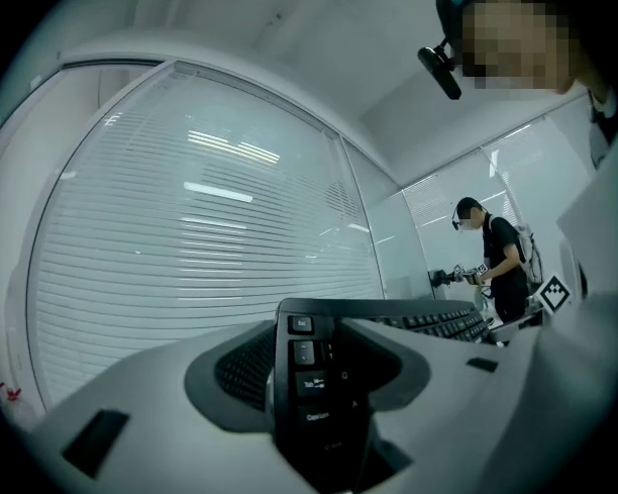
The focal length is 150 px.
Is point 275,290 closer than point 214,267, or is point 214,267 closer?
point 214,267

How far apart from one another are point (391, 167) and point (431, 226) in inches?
37.62

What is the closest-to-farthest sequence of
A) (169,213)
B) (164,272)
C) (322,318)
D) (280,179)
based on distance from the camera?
1. (322,318)
2. (164,272)
3. (169,213)
4. (280,179)

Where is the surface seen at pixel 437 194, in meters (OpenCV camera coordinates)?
(1.507, -0.616, 1.428)

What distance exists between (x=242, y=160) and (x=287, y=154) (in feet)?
0.775

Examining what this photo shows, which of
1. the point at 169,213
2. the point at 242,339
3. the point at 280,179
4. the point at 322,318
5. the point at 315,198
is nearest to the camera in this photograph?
the point at 242,339

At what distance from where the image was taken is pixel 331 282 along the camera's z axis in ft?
1.703

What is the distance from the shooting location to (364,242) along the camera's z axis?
0.744 metres

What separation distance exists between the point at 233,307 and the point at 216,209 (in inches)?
9.83

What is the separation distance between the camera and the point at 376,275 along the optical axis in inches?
28.38

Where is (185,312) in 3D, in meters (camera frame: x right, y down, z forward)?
(-0.250, 0.133, 0.241)

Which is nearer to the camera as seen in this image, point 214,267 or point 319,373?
point 319,373

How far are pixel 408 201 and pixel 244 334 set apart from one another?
2.183 m

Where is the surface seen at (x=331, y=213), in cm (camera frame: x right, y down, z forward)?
(10.0, -14.6, 65.3)

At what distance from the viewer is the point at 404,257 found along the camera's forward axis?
1061mm

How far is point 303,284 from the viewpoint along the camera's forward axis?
1.463 ft

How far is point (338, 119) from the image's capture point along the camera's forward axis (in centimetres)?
119.8

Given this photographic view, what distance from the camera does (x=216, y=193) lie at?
36.4cm

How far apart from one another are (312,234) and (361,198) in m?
0.514

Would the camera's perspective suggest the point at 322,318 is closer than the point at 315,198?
Yes

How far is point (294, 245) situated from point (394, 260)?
751mm

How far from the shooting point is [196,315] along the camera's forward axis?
0.831 feet

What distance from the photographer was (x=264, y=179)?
1.588 ft
